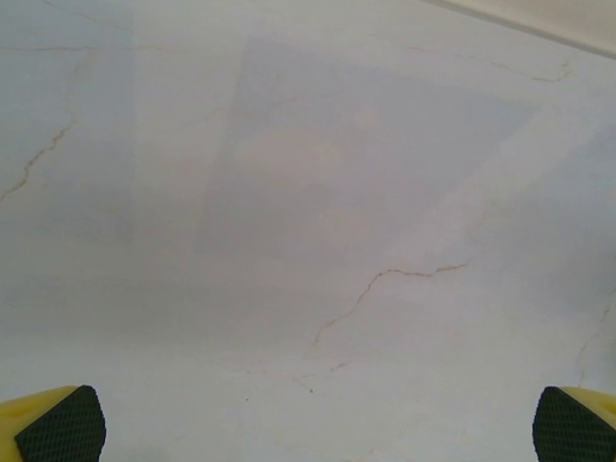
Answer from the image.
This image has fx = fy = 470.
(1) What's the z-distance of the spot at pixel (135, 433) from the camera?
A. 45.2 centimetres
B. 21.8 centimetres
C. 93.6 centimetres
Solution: B
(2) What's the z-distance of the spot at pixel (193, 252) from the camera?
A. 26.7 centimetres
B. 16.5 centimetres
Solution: A
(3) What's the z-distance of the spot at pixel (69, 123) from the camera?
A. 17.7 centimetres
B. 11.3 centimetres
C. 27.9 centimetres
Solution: C
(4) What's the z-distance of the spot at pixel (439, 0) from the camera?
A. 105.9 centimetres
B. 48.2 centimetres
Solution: B
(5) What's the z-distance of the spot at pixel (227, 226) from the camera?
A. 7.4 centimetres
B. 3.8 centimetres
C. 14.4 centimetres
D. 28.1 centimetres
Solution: D
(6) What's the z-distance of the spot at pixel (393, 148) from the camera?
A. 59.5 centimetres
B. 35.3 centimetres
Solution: B
